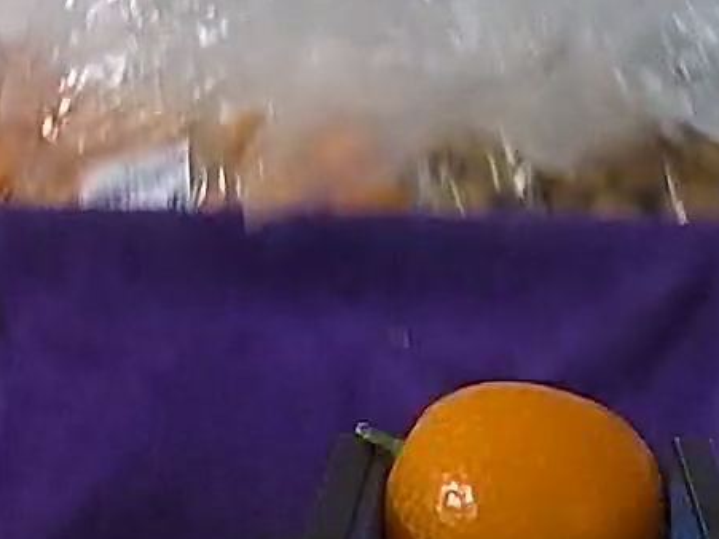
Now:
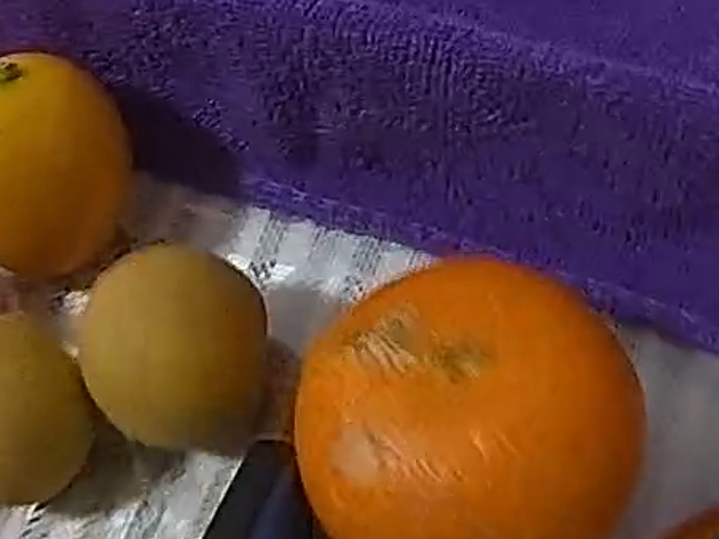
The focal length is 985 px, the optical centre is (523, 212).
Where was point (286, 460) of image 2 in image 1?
out of view
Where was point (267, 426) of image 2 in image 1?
out of view
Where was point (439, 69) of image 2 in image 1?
out of view
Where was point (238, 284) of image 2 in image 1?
out of view
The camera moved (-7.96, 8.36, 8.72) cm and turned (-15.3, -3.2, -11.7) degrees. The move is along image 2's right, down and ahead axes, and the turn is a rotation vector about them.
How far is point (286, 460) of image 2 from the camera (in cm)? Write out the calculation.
Same point in image 1: out of view, so can't triangulate
Depth by eye ≈ 10.8 cm
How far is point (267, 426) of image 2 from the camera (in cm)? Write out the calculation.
Same point in image 1: out of view, so can't triangulate
Depth by eye ≈ 13.0 cm
